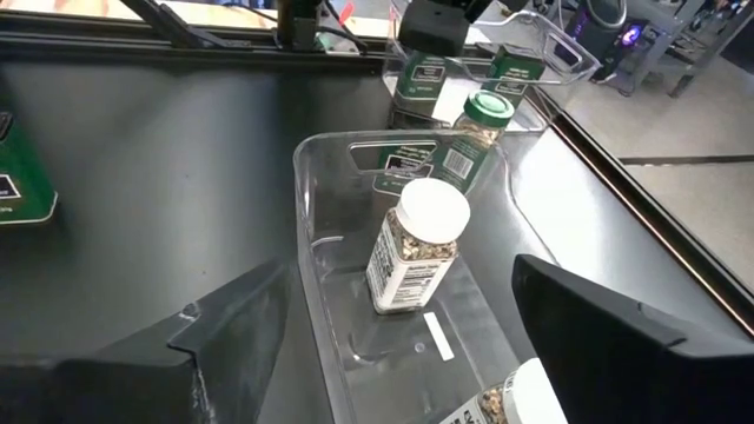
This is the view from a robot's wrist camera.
(1) Move the end effector until it points at the green lid located at <488, 107> — how far in each direction, sideways and vertical in inches? No need to be exact.
Solution: Correction is 4 inches right and 1 inch up.
(2) Does the white lid located at <432, 211> lie closer than 10 inches to the tips of the claw? Return a boolean.
Solution: true
(3) Am I to the right of the white-lidded jar located at <415, 252>, meaning I should slide left? Return a boolean.
Solution: false
(4) Given the gripper's current pointing direction, how far ahead of the fingertips is the dark-lidded green spice container located at <27, 193> in inches? No need to be exact.
Solution: Approx. 7 inches.
(5) On which side, left or right, of the fingers is the dark-lidded green spice container located at <27, 193>?
Solution: Left, as far as I can tell.
(6) I need the approach-axis distance from the fingertips to the green lid located at <488, 107>. I need it in inches. No need to be exact.
Solution: Around 10 inches forward.
(7) Advance the TCP 2 inches along its approach direction: would it remain short of the white-lidded jar located at <415, 252>? Return a boolean.
Solution: true
